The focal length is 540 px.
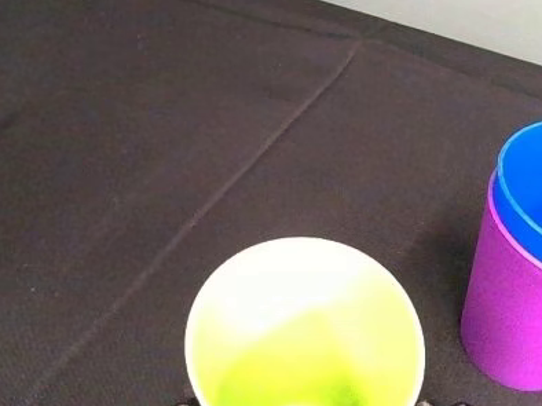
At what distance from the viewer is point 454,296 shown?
24.4 centimetres

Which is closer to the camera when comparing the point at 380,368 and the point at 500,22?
the point at 380,368

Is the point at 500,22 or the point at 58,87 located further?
the point at 500,22

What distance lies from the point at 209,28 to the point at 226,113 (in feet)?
0.344

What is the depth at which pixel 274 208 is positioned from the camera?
0.282 metres

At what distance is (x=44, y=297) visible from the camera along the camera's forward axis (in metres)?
0.247

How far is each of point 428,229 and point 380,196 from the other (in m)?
0.031

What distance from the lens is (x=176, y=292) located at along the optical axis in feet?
0.814

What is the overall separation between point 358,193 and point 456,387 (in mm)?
110

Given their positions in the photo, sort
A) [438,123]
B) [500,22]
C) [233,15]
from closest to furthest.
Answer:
[438,123]
[233,15]
[500,22]

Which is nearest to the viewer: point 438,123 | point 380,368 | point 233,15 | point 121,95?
point 380,368

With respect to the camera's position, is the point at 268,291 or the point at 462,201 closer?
the point at 268,291

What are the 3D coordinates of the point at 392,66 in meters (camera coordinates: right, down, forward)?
(0.082, -0.092, 0.365)

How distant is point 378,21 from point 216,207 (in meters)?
0.214

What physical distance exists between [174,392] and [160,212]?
0.099 meters

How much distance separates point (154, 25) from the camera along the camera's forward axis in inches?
16.20

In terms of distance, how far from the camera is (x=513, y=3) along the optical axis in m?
0.599

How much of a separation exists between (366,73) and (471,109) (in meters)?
0.072

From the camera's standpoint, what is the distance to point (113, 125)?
0.330 metres

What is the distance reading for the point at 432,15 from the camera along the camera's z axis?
664 millimetres

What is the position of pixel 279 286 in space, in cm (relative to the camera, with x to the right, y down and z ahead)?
(0.3, 2.6, 16.7)

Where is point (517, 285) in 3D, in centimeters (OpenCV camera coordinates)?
(7.6, 2.6, 16.8)

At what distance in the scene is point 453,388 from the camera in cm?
21.5
